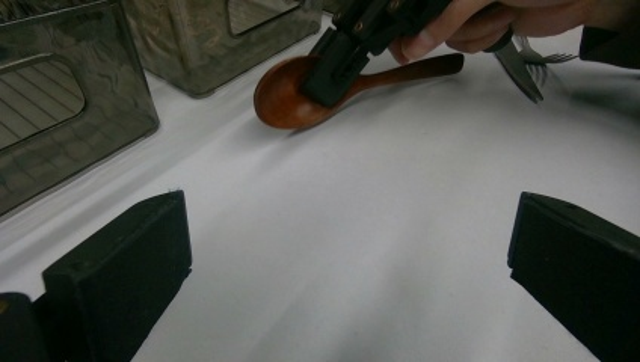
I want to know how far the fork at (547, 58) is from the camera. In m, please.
Maybe 0.304m.
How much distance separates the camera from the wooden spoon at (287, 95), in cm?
20.7cm.
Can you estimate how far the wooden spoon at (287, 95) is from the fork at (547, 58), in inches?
Somewhere around 10.2in.
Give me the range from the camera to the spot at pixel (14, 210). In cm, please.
It's about 15.8cm away.
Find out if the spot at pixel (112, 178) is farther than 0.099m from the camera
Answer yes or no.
Yes
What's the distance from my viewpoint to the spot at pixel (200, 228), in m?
Roughly 0.164m from the viewpoint.
